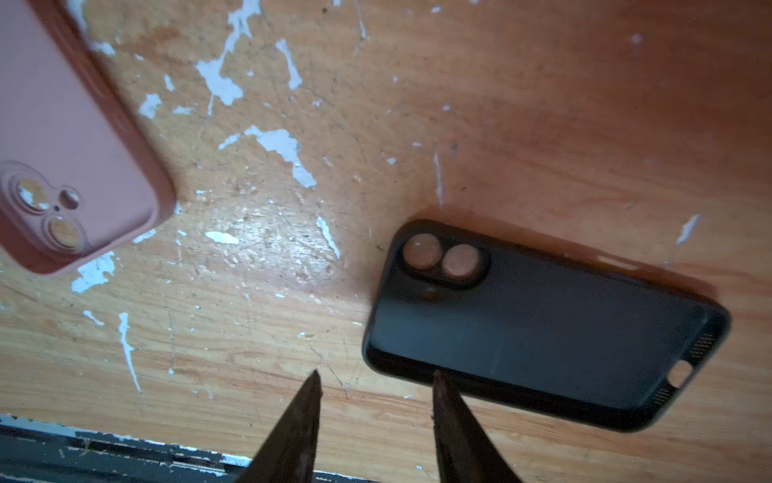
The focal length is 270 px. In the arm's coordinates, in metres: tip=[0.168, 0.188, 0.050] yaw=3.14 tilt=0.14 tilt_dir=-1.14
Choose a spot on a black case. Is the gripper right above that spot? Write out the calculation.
Black case: at (543, 334)
Going straight down, the gripper lands at: (378, 325)
Offset right in the image ≈ 0.076 m
Offset up in the image ≈ -0.003 m
Image right, in the arm's axes = (cos(yaw), sin(yaw)) = (cos(3.14), sin(3.14)) = (-1.000, 0.002)
Image up, in the arm's axes = (-sin(yaw), cos(yaw)) = (-0.002, -1.000)
Move = offset right × image right + offset up × image up = 0.076 × (-1.000, 0.002) + (-0.003) × (-0.002, -1.000) = (-0.076, 0.003) m
New position = tip + move = (0.168, 0.188) + (-0.076, 0.003) = (0.092, 0.191) m
Distance to move = √((-0.076)² + 0.003²) = 0.076 m
Lined up (within 0.02 m)? 0.076 ≥ 0.02, so no
